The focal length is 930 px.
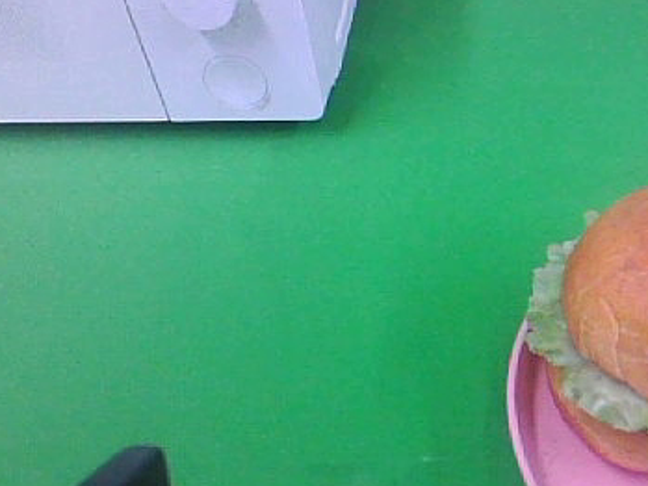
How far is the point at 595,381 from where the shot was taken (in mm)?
349

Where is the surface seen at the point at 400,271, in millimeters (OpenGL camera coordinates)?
(39, -15, -473)

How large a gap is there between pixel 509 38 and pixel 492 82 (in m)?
0.047

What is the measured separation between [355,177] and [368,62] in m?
0.105

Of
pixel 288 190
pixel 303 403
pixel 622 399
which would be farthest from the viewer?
pixel 288 190

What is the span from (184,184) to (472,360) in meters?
0.205

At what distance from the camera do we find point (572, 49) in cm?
57.5

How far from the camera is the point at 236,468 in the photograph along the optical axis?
1.348 ft

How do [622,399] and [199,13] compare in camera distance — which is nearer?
[622,399]

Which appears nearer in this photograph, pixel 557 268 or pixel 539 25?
pixel 557 268

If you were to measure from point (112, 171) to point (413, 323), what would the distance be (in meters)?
0.213

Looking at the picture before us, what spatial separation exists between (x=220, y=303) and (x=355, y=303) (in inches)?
2.72

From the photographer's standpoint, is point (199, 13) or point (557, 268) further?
point (199, 13)

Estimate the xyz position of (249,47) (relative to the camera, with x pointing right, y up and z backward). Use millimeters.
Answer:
(-39, 104, -504)

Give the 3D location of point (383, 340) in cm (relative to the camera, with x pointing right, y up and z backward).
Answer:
(2.9, -4.7, -44.5)

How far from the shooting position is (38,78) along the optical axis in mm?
546

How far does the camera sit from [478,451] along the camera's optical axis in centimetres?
39.7

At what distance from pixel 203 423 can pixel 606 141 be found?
0.886 feet

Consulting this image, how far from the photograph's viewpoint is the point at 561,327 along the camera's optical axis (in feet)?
1.205

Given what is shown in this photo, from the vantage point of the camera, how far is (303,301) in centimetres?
47.0

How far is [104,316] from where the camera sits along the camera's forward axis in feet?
1.582

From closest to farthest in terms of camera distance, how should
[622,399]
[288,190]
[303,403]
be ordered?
[622,399], [303,403], [288,190]

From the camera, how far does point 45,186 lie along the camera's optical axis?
0.556 m
